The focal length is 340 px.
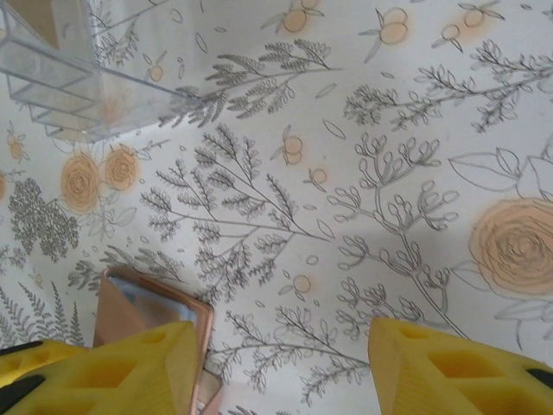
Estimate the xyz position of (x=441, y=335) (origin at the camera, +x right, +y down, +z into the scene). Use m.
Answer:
(0.038, 0.030, 0.078)

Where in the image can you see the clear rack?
(78,82)

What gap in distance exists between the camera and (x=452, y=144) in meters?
0.14

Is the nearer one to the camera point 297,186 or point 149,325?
point 297,186

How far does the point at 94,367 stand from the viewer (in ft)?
0.23

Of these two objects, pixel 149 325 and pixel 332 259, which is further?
pixel 149 325

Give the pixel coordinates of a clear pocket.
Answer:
[155, 307]

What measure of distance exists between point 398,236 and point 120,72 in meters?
0.19

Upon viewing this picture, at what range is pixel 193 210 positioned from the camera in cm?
19.6

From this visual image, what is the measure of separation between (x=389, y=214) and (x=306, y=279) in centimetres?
5.2

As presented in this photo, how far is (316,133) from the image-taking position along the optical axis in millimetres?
163

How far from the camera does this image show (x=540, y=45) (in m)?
0.12

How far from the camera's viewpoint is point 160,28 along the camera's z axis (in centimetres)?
19.7

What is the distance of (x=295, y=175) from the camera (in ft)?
0.55

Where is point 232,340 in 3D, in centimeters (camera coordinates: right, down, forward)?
(-2.7, 7.6, 19.1)

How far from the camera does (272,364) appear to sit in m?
0.18

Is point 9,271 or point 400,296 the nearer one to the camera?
point 400,296

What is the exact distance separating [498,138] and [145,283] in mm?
205

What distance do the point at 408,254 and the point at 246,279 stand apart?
0.279 ft
